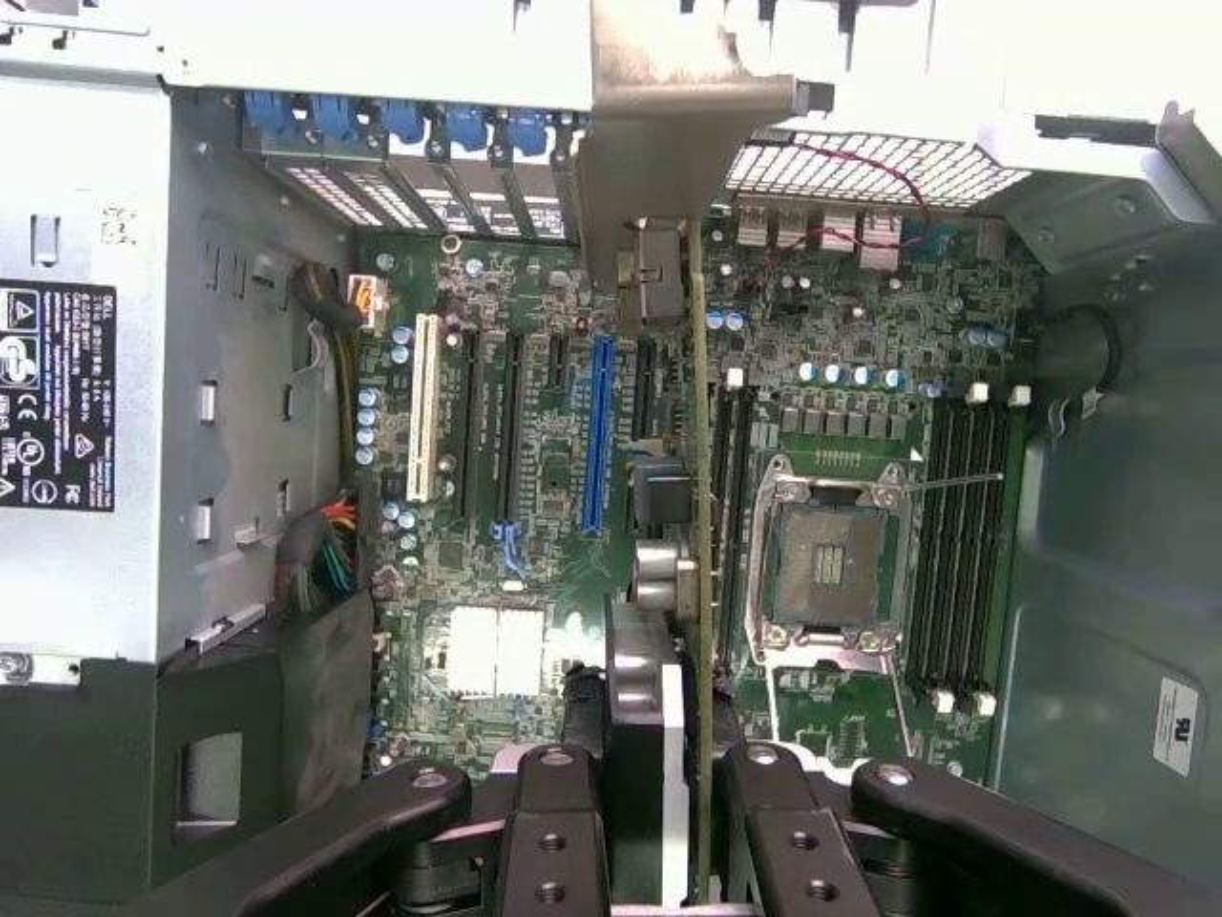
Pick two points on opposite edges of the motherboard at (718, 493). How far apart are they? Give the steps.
Physical span ≈ 30.6 cm
Edge pixels: (376, 491), (1014, 495)
Span in the image = √((1014 − 376)² + (495 − 491)²) = 638 px
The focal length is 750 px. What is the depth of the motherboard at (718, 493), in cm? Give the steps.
Distance from the camera = focal length × physical span ÷ span in the image = 750 × 30.6 ÷ 638 = 36.0 cm
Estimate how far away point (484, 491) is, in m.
0.359
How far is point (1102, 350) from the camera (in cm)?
30.8
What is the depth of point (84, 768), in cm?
21.7
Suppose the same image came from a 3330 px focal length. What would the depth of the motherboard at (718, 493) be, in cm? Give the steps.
Distance from the camera = focal length × physical span ÷ span in the image = 3330 × 30.6 ÷ 638 = 159.7 cm
